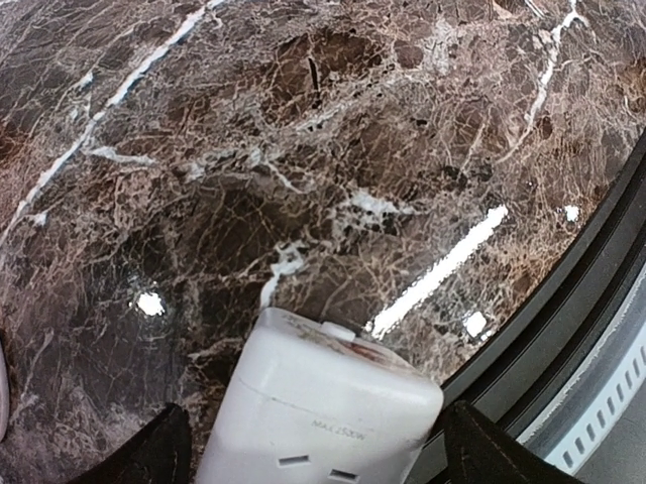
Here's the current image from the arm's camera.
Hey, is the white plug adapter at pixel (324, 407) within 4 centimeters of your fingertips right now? Yes.
